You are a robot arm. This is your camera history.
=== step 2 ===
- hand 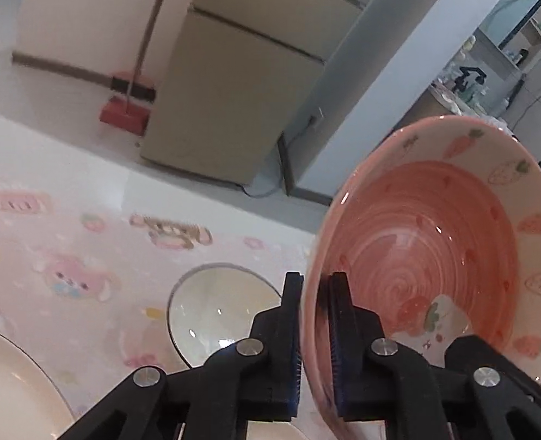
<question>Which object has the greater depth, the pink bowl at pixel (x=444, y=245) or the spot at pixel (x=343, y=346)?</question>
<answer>pink bowl at pixel (x=444, y=245)</answer>
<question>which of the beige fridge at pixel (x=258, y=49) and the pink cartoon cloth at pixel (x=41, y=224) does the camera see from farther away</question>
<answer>beige fridge</answer>
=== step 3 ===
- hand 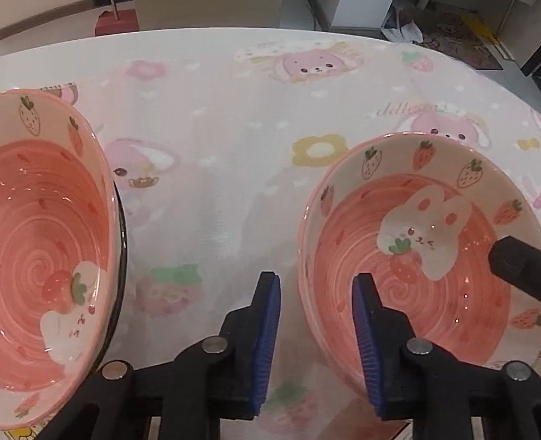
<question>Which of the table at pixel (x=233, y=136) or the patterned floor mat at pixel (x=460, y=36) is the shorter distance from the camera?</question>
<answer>table</answer>
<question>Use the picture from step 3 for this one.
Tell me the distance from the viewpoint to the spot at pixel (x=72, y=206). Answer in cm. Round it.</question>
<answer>13</answer>
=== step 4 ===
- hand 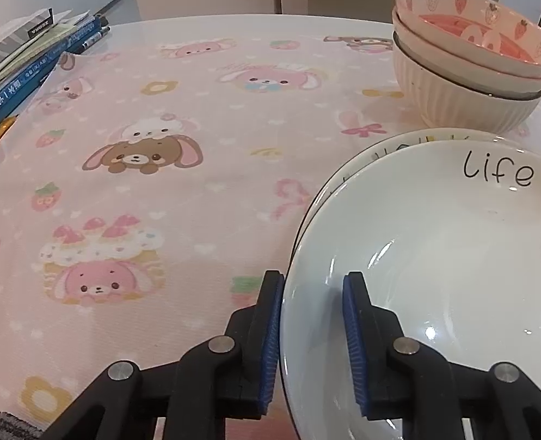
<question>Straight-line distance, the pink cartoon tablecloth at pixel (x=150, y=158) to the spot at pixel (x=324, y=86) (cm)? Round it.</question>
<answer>15</answer>
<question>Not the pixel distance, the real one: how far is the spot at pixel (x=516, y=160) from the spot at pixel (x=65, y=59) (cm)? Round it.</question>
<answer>47</answer>
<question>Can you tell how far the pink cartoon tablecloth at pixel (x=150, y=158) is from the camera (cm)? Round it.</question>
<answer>22</answer>
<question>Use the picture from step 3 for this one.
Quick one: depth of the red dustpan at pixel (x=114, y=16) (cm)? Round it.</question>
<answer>110</answer>
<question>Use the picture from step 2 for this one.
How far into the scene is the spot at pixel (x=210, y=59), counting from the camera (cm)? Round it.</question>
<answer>100</answer>
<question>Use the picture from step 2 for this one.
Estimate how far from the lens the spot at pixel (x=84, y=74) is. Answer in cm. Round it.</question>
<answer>139</answer>
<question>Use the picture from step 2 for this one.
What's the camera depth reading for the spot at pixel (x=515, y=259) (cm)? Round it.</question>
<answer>12</answer>
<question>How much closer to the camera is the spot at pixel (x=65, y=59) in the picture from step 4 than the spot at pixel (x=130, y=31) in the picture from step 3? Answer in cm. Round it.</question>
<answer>80</answer>
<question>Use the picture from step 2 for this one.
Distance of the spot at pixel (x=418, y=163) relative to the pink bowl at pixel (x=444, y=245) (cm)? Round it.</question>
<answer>4</answer>
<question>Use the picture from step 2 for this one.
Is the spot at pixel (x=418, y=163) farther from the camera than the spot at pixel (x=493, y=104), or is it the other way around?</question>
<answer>spot at pixel (x=493, y=104)</answer>
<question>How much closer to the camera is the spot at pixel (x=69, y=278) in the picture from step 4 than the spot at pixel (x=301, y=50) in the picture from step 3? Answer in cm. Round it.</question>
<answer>6</answer>
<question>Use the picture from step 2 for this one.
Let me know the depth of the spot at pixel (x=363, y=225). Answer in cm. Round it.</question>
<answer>14</answer>
